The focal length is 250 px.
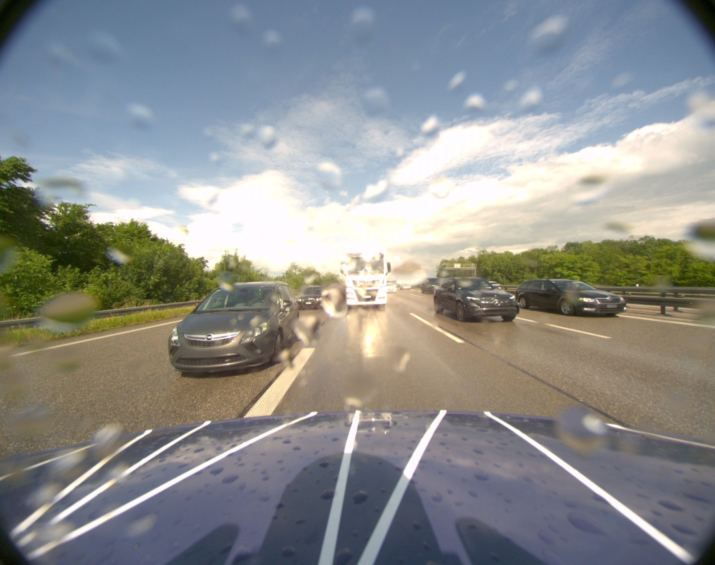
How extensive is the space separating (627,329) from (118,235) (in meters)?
33.6

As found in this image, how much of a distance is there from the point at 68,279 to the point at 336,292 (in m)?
23.0

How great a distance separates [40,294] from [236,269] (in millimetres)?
18312

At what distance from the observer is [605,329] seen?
7.74 m

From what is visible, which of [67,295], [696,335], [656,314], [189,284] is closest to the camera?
[696,335]

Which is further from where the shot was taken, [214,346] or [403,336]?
[403,336]

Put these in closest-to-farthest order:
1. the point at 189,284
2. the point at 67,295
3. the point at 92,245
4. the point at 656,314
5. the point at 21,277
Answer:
the point at 21,277
the point at 656,314
the point at 67,295
the point at 92,245
the point at 189,284

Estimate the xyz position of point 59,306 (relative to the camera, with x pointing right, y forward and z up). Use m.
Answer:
(-12.51, 10.49, -0.90)

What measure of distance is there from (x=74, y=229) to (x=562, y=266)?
7112 centimetres

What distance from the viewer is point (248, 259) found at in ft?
130

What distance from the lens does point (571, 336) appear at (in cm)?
693

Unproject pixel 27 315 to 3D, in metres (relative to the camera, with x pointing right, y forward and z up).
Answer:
(-12.94, 9.81, -1.17)

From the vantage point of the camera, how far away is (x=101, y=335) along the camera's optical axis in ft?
31.9

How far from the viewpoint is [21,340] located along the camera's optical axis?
760 cm

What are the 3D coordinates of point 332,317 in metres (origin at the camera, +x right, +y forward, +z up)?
(-1.30, 12.35, -1.57)

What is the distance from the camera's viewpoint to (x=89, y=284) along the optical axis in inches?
532

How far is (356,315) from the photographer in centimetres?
1461

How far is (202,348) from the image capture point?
13.4 feet

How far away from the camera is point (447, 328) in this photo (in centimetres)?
852

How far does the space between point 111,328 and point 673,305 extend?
836 inches

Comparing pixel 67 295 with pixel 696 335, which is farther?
pixel 67 295

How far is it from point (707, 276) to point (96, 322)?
64568mm

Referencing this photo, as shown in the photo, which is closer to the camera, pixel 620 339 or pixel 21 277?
pixel 620 339
